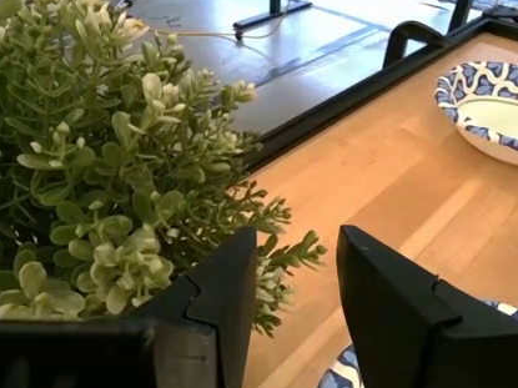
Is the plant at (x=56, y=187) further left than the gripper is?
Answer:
yep
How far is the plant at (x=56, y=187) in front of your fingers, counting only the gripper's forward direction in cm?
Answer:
about 1.3 centimeters
